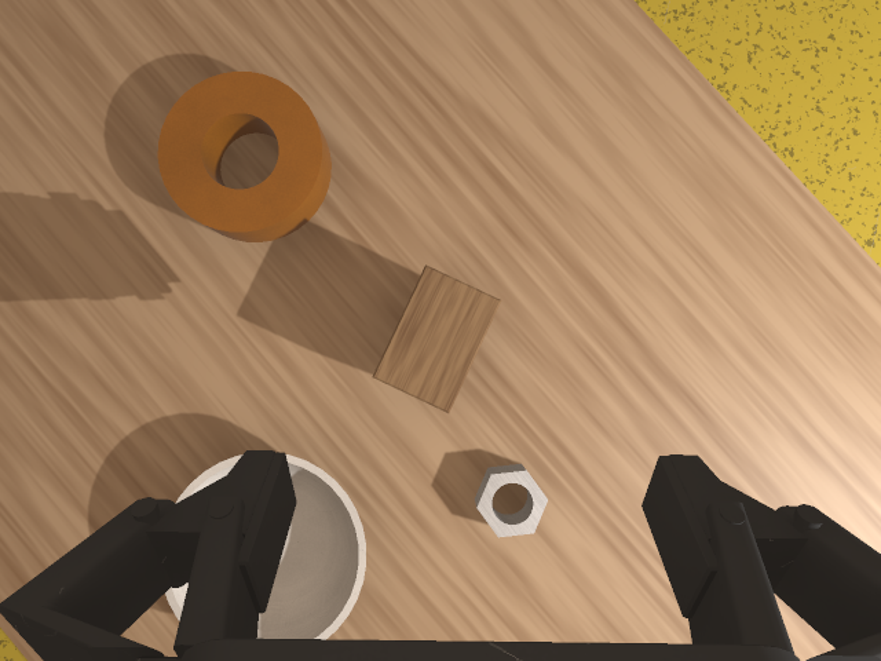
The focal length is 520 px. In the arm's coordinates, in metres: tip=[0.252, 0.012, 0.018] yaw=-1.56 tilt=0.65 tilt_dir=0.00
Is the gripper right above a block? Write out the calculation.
Block: at (437, 339)
Where the gripper would land if lowered straight down: (454, 421)
Offset right in the image ≈ -0.008 m
Offset up in the image ≈ 0.035 m
Image right, in the arm's axes = (cos(yaw), sin(yaw)) = (cos(-1.56), sin(-1.56)) = (0.011, -1.000)
Image up, in the arm's axes = (-sin(yaw), cos(yaw)) = (1.000, 0.011)
Move = offset right × image right + offset up × image up = -0.008 × (0.011, -1.000) + 0.035 × (1.000, 0.011) = (0.035, 0.008) m
Target = tip + move = (0.252, 0.012) + (0.035, 0.008) = (0.287, 0.020) m
Length of the move = √(0.035² + 0.008²) = 0.036 m
Lined up (within 0.02 m)? 0.036 ≥ 0.02, so no
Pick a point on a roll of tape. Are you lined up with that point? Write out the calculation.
Roll of tape: at (233, 119)
Where the gripper would land if lowered straight down: (454, 421)
Offset right in the image ≈ -0.095 m
Offset up in the image ≈ 0.127 m
Image right, in the arm's axes = (cos(yaw), sin(yaw)) = (cos(-1.56), sin(-1.56)) = (0.011, -1.000)
Image up, in the arm's axes = (-sin(yaw), cos(yaw)) = (1.000, 0.011)
Move = offset right × image right + offset up × image up = -0.095 × (0.011, -1.000) + 0.127 × (1.000, 0.011) = (0.126, 0.096) m
Target = tip + move = (0.252, 0.012) + (0.126, 0.096) = (0.378, 0.108) m
Length of the move = √(0.126² + 0.096²) = 0.158 m
Lined up (within 0.02 m)? 0.158 ≥ 0.02, so no
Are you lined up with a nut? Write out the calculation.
Nut: at (516, 519)
Where the gripper would land if lowered straight down: (454, 421)
Offset right in the image ≈ 0.027 m
Offset up in the image ≈ -0.039 m
Image right, in the arm's axes = (cos(yaw), sin(yaw)) = (cos(-1.56), sin(-1.56)) = (0.011, -1.000)
Image up, in the arm's axes = (-sin(yaw), cos(yaw)) = (1.000, 0.011)
Move = offset right × image right + offset up × image up = 0.027 × (0.011, -1.000) + (-0.039) × (1.000, 0.011) = (-0.039, -0.027) m
Target = tip + move = (0.252, 0.012) + (-0.039, -0.027) = (0.213, -0.015) m
Length of the move = √((-0.039)² + (-0.027)²) = 0.047 m
Lined up (within 0.02 m)? 0.047 ≥ 0.02, so no
